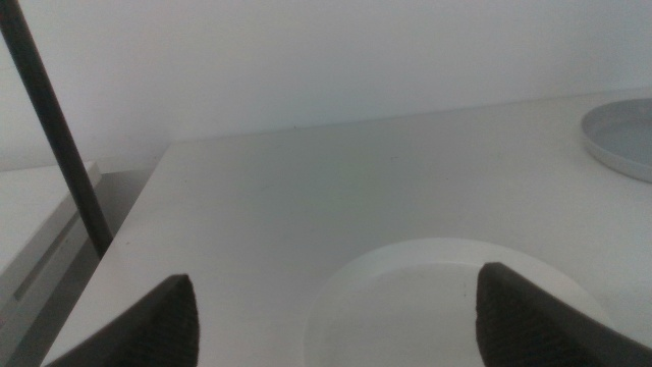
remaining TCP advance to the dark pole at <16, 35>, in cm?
27.7 centimeters.
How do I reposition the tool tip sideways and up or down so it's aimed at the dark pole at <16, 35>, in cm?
Left by 24.2 centimeters, then up by 4.6 centimeters.
